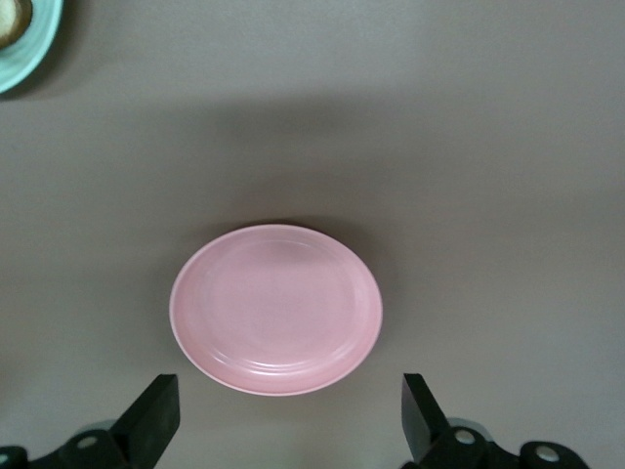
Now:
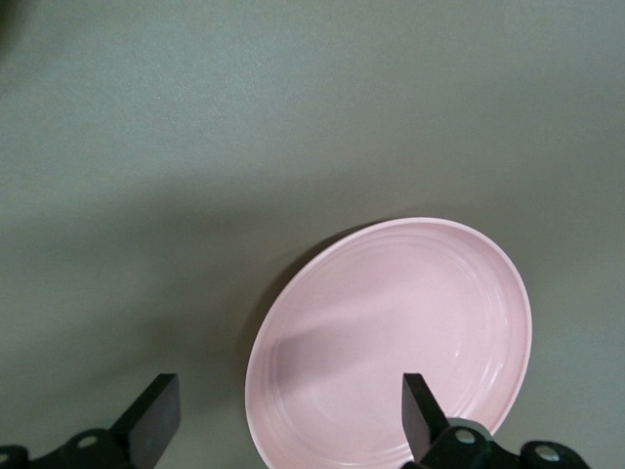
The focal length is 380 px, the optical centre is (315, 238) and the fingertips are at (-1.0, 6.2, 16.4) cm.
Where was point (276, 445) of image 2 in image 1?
[190, 333]
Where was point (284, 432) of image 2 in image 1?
[199, 326]
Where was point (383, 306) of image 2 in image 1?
[282, 275]
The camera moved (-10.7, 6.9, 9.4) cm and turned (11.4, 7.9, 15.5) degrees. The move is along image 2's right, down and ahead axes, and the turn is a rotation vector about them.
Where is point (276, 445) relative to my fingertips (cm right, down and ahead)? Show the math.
Same point in image 1: (190, 333)
Lens distortion: small
With the camera's turn undone = (190, 333) rotated by (-11.4, -7.9, -15.5) degrees = (162, 469)
Shift in x = 162 − 276 = -114 px
Pixels from centre = 162 − 315 = -153 px
Depth = (focal length × move right − pixels from centre × move ahead) / shift = (380 × (-10.7) − (-153) × 9.4) / (-114) = (-4066 − (-1438.2)) / (-114) = -2627.8 / (-114) = 23.1 cm
Right of the camera = (x − centre x) × depth / focal length = (276 − 315) × 23.1 / 380 = -2.4 cm
Down from the camera = (y − centre y) × depth / focal length = (445 − 238) × 23.1 / 380 = 12.6 cm
From the fingertips = (right, down, depth) − fingertips = (-2.4, 12.6, 23.1) − (-1.0, 6.2, 16.4) = (-1.4, 6.4, 6.7) cm
Between the fingers? no
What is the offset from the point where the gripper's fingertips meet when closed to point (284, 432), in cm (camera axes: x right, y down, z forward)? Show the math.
Same point in image 1: (199, 326)
Lens distortion: small
With the camera's turn undone = (199, 326) rotated by (-11.4, -7.9, -15.5) degrees = (170, 457)
Shift in x = 170 − 284 = -114 px
Pixels from centre = 170 − 315 = -145 px
Depth = (focal length × move right − pixels from centre × move ahead) / shift = (380 × (-10.7) − (-145) × 9.4) / (-114) = (-4066 − (-1363)) / (-114) = -2703 / (-114) = 23.7 cm
Right of the camera = (x − centre x) × depth / focal length = (284 − 315) × 23.7 / 380 = -1.9 cm
Down from the camera = (y − centre y) × depth / focal length = (432 − 238) × 23.7 / 380 = 12.1 cm
From the fingertips = (right, down, depth) − fingertips = (-1.9, 12.1, 23.7) − (-1.0, 6.2, 16.4) = (-0.9, 5.9, 7.3) cm
Between the fingers? no
